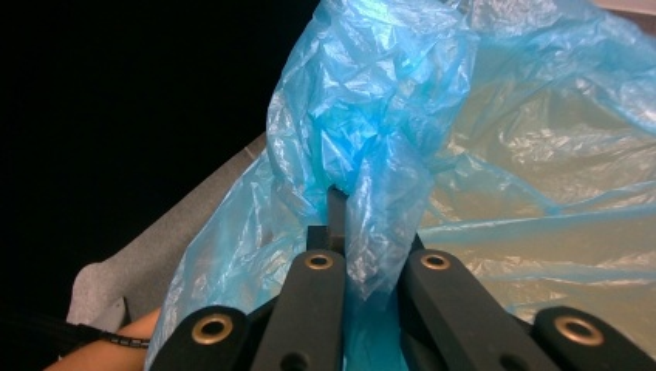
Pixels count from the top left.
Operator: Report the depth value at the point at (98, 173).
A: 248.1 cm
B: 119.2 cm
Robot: B: 119.2 cm
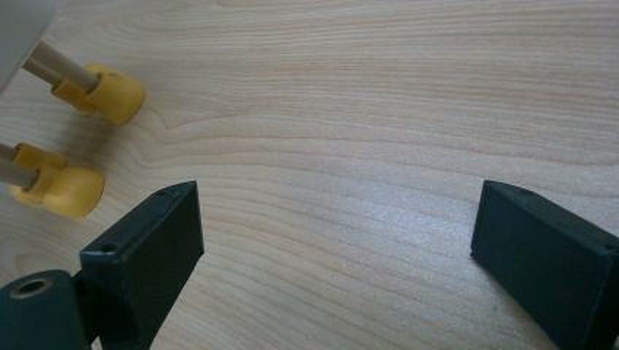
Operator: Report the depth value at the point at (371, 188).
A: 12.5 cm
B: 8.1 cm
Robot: A: 12.5 cm
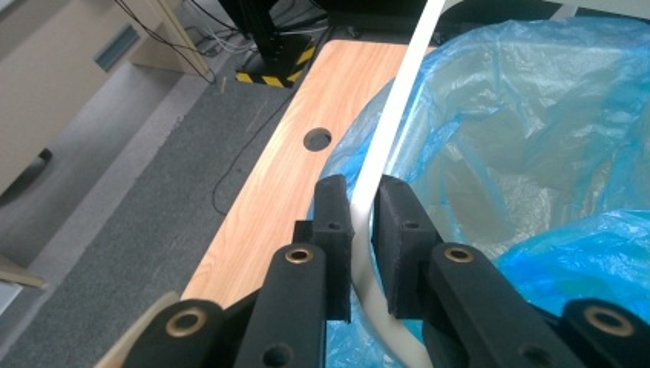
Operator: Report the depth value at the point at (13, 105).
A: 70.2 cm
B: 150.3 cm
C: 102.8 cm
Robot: C: 102.8 cm
